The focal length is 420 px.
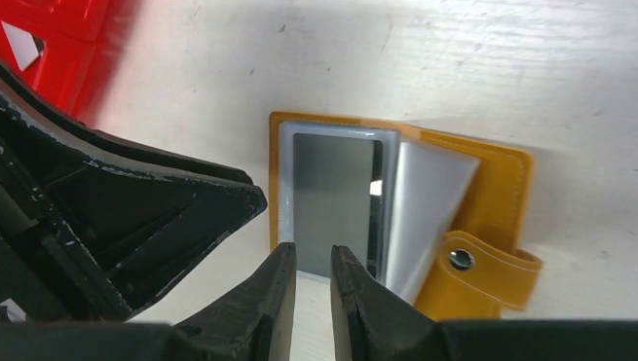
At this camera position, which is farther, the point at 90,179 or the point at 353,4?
the point at 353,4

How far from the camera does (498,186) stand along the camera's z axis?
20.4 centimetres

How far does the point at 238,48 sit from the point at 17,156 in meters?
0.161

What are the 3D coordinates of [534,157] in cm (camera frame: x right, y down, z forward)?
(10.1, -1.1, 19.8)

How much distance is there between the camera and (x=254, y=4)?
25.7 cm

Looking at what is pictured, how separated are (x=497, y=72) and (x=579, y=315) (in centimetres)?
12.5

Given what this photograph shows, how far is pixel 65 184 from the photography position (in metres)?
0.148

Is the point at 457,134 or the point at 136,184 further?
the point at 457,134

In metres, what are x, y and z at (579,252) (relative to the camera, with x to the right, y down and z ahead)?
(0.123, 0.034, 0.196)

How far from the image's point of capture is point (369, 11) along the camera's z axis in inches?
8.77

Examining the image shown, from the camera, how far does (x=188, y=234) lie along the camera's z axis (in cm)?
18.8

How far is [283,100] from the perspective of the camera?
26.1 centimetres

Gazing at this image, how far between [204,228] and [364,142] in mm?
93

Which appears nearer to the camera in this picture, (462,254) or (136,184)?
(136,184)

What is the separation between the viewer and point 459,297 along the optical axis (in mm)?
221

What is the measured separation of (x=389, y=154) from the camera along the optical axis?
223mm

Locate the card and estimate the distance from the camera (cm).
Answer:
(331, 205), 24.5 cm

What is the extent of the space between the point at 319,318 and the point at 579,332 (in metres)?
0.266
